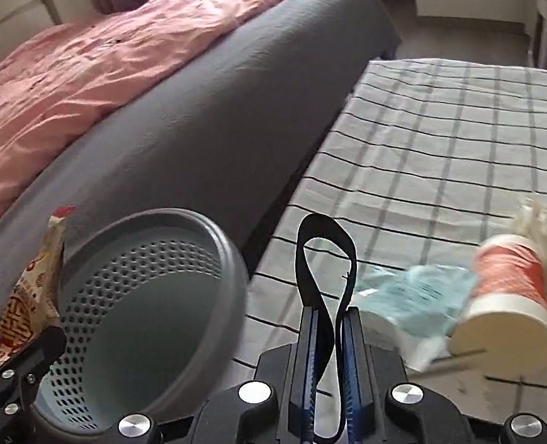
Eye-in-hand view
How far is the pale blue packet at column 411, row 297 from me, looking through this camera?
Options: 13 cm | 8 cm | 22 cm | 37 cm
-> 22 cm
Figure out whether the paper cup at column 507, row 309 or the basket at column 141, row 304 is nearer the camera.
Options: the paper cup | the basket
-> the paper cup
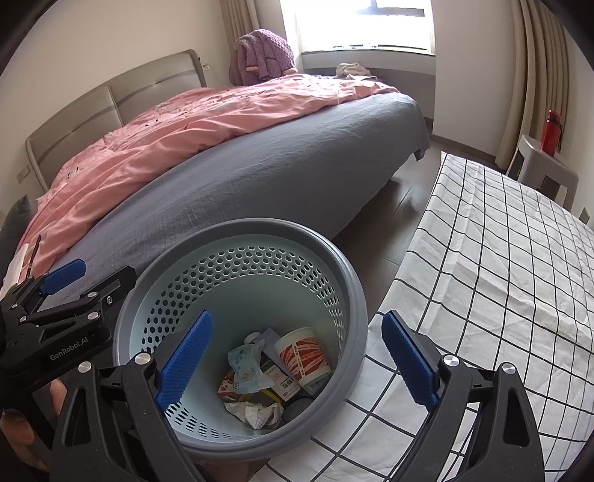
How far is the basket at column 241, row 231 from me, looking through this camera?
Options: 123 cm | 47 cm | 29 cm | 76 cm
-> 29 cm
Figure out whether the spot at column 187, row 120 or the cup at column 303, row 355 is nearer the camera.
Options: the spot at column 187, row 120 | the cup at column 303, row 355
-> the cup at column 303, row 355
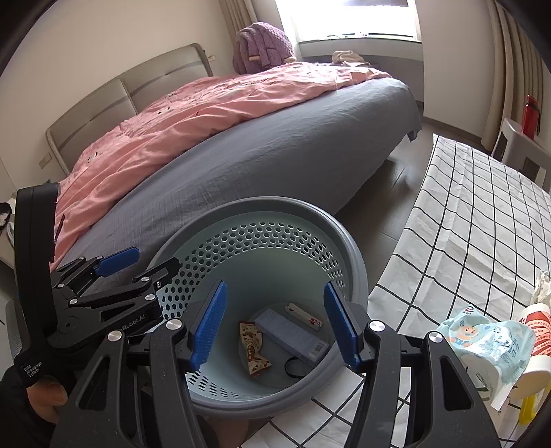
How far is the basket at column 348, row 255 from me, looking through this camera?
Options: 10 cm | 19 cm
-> 19 cm
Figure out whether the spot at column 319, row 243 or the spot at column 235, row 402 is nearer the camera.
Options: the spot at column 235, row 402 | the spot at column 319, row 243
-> the spot at column 235, row 402
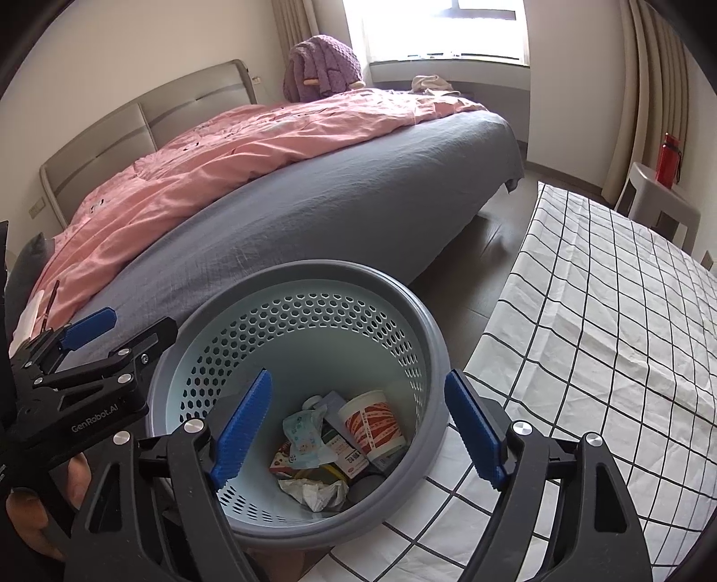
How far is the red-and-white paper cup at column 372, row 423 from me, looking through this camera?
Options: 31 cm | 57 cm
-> 31 cm
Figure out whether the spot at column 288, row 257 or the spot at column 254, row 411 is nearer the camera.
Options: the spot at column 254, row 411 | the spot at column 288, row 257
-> the spot at column 254, row 411
